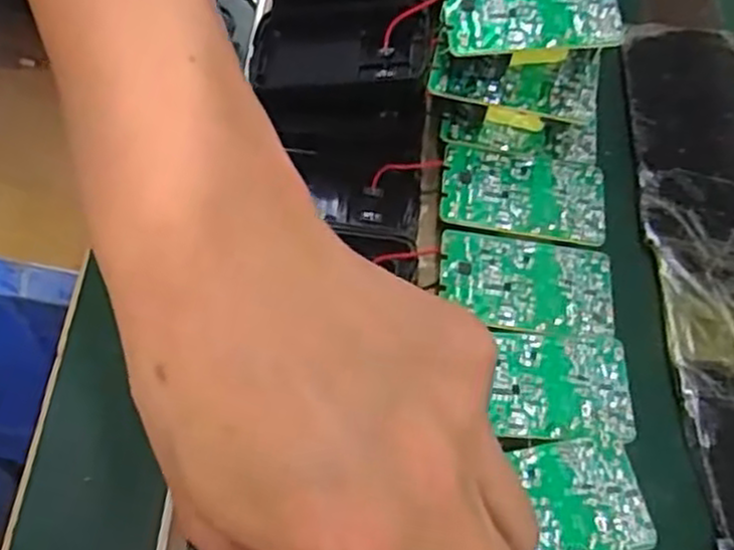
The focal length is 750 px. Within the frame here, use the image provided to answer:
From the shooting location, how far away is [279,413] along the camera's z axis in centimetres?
16.8

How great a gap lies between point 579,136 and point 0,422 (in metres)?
0.516

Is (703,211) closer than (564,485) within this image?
No

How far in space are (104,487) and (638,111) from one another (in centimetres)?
32.8

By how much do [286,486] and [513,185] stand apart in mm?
173

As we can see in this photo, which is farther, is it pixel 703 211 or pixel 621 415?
pixel 703 211

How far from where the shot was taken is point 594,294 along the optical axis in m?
0.279

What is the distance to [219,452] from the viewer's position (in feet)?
0.554

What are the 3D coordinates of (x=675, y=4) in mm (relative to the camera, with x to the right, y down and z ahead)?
(192, -169, 479)

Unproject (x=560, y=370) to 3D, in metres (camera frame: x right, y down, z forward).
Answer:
(0.066, 0.033, 0.263)

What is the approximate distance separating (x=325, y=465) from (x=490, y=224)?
5.86 inches

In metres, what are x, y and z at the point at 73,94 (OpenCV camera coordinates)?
(-0.078, -0.048, 0.194)

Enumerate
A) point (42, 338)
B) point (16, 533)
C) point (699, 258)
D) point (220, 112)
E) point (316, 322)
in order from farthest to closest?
1. point (42, 338)
2. point (699, 258)
3. point (16, 533)
4. point (220, 112)
5. point (316, 322)

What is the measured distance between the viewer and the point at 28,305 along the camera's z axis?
1.216 ft

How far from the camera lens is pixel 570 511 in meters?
0.241

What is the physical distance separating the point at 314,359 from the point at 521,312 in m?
0.119

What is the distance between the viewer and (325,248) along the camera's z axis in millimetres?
196

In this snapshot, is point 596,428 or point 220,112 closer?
point 220,112

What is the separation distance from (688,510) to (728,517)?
15 millimetres

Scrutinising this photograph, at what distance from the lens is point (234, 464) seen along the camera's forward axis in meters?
0.167

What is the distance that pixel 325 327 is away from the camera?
0.589 feet

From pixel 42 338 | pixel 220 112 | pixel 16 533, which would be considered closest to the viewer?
pixel 220 112

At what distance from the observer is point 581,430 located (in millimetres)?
253
